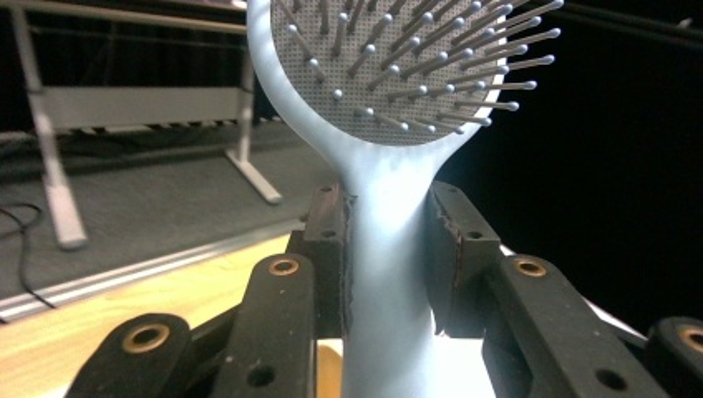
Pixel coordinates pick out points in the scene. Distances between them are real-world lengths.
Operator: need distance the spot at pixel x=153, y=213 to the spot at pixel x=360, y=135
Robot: 155.6 centimetres or so.
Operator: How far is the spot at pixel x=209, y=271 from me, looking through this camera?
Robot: The camera is 41.1 centimetres from the spot at pixel x=209, y=271.
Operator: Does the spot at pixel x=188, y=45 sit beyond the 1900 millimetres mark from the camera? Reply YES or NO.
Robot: NO.
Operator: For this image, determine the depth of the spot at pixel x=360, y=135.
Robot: I'd say 8.8 centimetres.
